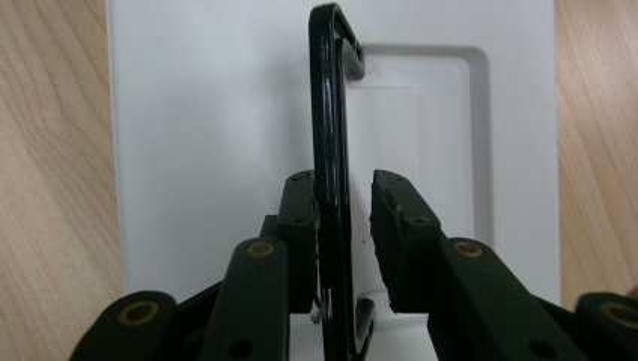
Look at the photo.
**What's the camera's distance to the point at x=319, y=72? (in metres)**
0.076

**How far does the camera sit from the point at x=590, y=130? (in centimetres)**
17.3

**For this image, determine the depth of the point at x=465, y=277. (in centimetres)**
6.0

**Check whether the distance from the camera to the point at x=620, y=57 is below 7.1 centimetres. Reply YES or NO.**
NO

